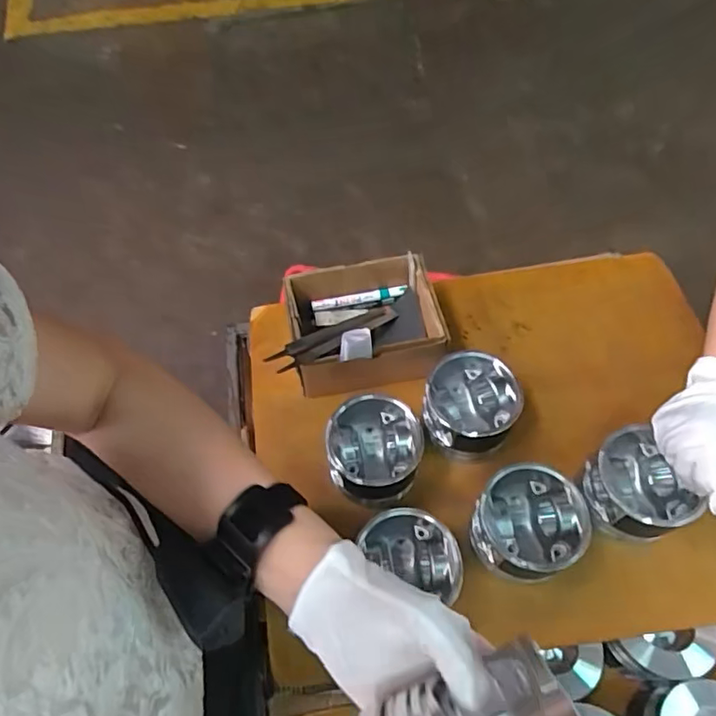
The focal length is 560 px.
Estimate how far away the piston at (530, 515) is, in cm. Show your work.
Edges: (470, 522), (592, 522)
Real span ~ 13.8 cm
Span in the image = 592 - 470 = 122 px
Depth = focal length * real span / span in the image = 560 * 13.8 / 122 = 63.3 cm
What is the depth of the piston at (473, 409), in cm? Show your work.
Edges: (473, 351), (473, 455)
Real span ~ 13.2 cm
Span in the image = 455 - 351 = 104 px
Depth = focal length * real span / span in the image = 560 * 13.2 / 104 = 71.1 cm
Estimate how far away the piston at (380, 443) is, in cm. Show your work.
Edges: (375, 394), (376, 506)
Real span ~ 13.5 cm
Span in the image = sqrt((376 - 375)**2 + (506 - 394)**2) = 112 px
Depth = focal length * real span / span in the image = 560 * 13.5 / 112 = 67.5 cm
